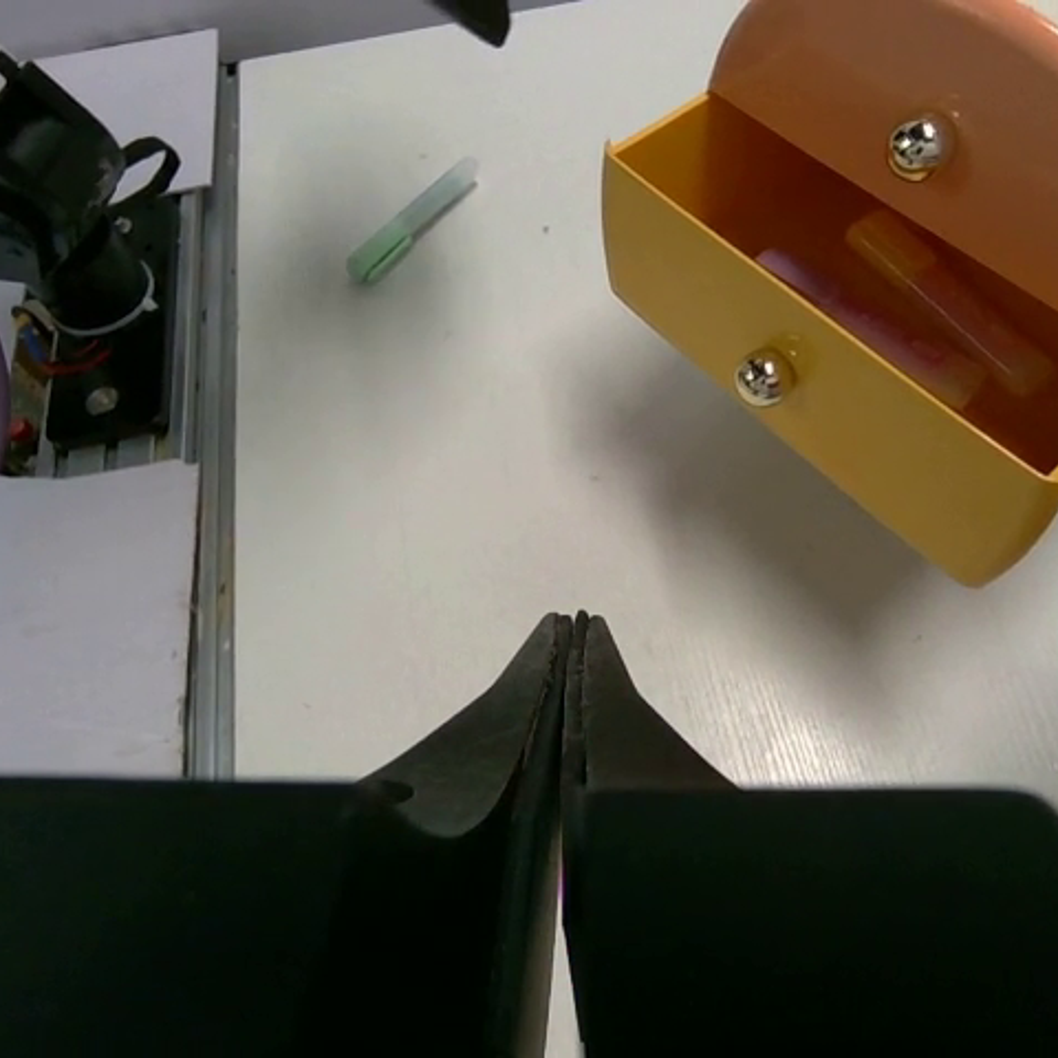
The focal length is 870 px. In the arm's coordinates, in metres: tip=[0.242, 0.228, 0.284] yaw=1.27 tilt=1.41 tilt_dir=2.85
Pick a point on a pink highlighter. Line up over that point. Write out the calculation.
Pink highlighter: pixel (946, 373)
Going straight down, the gripper lands at: (615, 881)
Offset right in the picture ≈ 0.145 m
Offset up in the picture ≈ 0.188 m
Picture right, in the arm's axes = (cos(yaw), sin(yaw)) = (cos(1.27), sin(1.27)) = (0.296, 0.955)
Picture up, in the arm's axes = (-sin(yaw), cos(yaw)) = (-0.955, 0.296)
Move = offset right × picture right + offset up × picture up = 0.145 × (0.296, 0.955) + 0.188 × (-0.955, 0.296) = (-0.137, 0.194) m
Goal = tip + move = (0.242, 0.228) + (-0.137, 0.194) = (0.105, 0.422) m
Distance to move = √((-0.137)² + 0.194²) = 0.237 m
Lined up to begin with (within 0.02 m)? 0.237 ≥ 0.02, so no
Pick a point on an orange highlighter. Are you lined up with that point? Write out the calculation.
Orange highlighter: pixel (882, 236)
Going straight down, the gripper lands at: (615, 881)
Offset right in the picture ≈ 0.126 m
Offset up in the picture ≈ 0.262 m
Picture right, in the arm's axes = (cos(yaw), sin(yaw)) = (cos(1.27), sin(1.27)) = (0.296, 0.955)
Picture up, in the arm's axes = (-sin(yaw), cos(yaw)) = (-0.955, 0.296)
Move = offset right × picture right + offset up × picture up = 0.126 × (0.296, 0.955) + 0.262 × (-0.955, 0.296) = (-0.213, 0.198) m
Goal = tip + move = (0.242, 0.228) + (-0.213, 0.198) = (0.029, 0.426) m
Distance to move = √((-0.213)² + 0.198²) = 0.291 m
Lined up (within 0.02 m)? 0.291 ≥ 0.02, so no
